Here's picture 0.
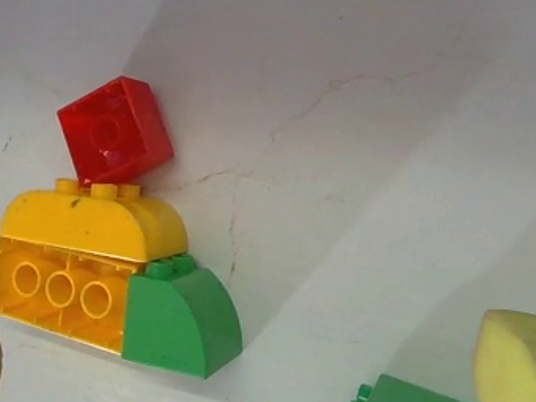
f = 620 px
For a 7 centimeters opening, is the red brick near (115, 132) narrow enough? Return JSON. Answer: {"estimate": true}
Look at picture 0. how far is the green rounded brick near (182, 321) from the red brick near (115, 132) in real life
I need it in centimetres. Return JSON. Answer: {"estimate_cm": 7.1}
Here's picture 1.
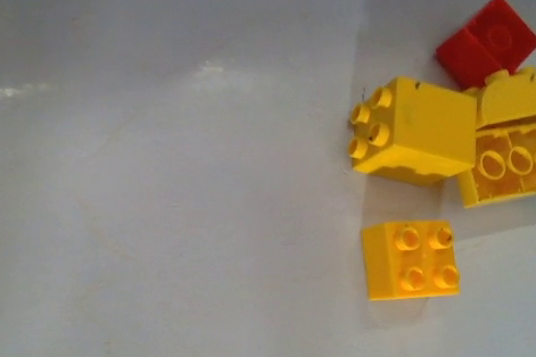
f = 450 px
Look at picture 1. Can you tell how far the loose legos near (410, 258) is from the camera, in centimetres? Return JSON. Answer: {"estimate_cm": 18.1}
